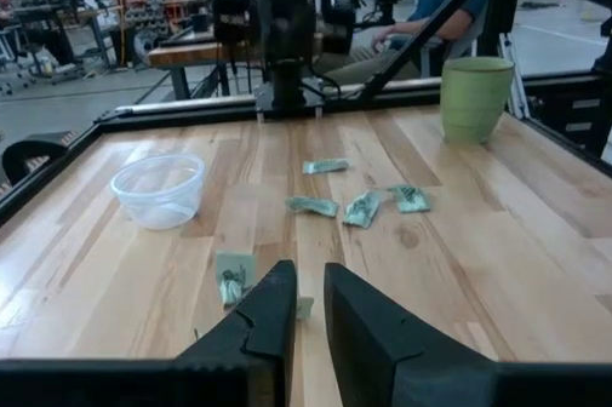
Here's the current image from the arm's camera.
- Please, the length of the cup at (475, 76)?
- Approx. 0.119m.
